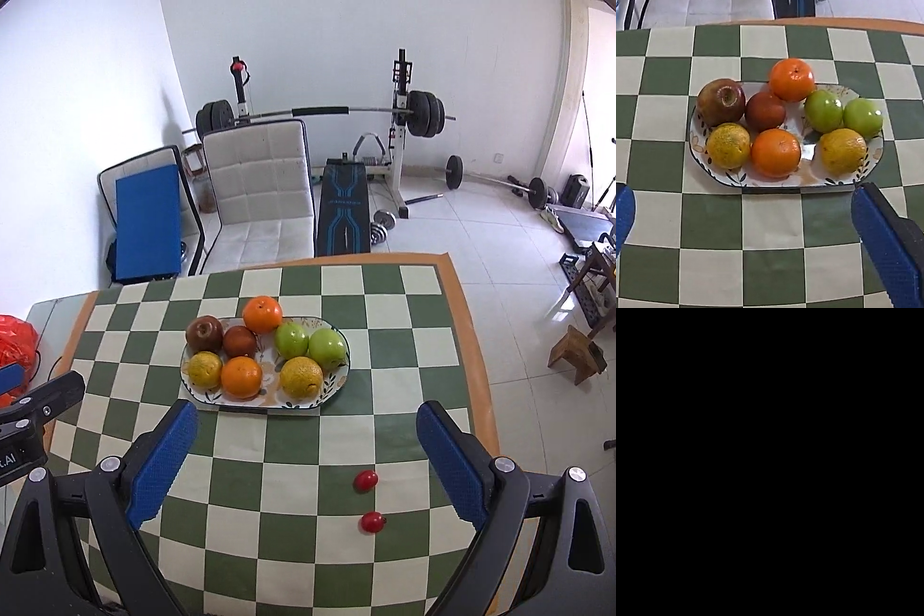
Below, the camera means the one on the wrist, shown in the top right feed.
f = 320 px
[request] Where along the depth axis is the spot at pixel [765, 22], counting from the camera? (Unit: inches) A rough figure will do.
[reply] Roughly 22in from the viewpoint.
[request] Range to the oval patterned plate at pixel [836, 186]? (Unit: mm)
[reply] It's roughly 453mm from the lens.
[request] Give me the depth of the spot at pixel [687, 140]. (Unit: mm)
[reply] Maybe 450mm.
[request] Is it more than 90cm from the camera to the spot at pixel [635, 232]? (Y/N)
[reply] N
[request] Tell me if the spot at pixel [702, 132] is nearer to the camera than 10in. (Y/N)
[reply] N
